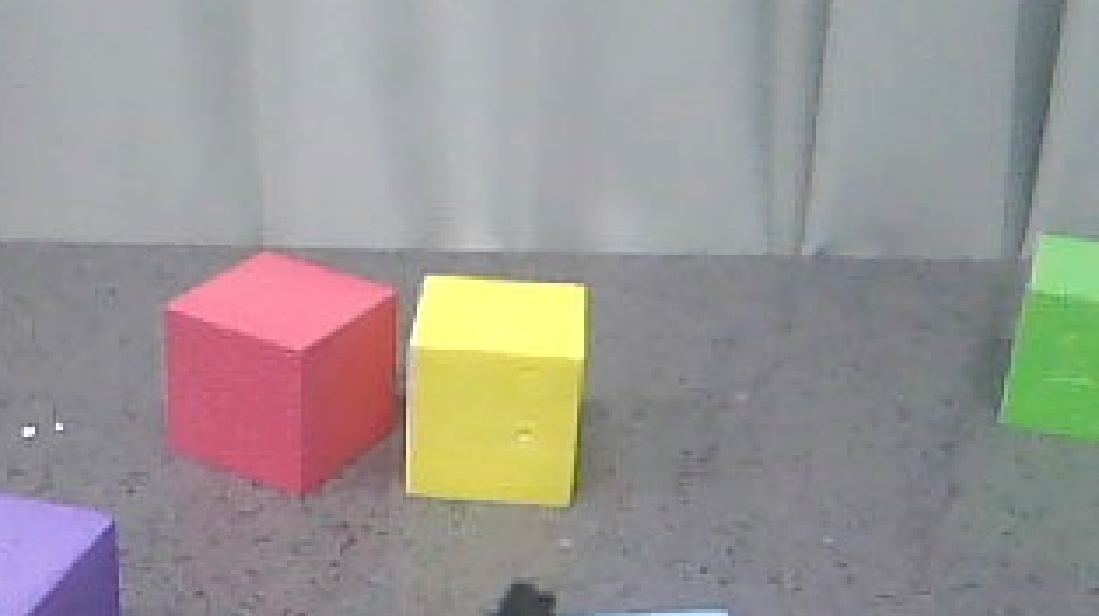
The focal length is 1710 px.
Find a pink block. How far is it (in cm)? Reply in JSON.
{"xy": [285, 344], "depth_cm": 58.4}
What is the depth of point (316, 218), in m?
0.81
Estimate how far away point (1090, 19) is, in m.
0.78
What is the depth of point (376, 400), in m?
0.64
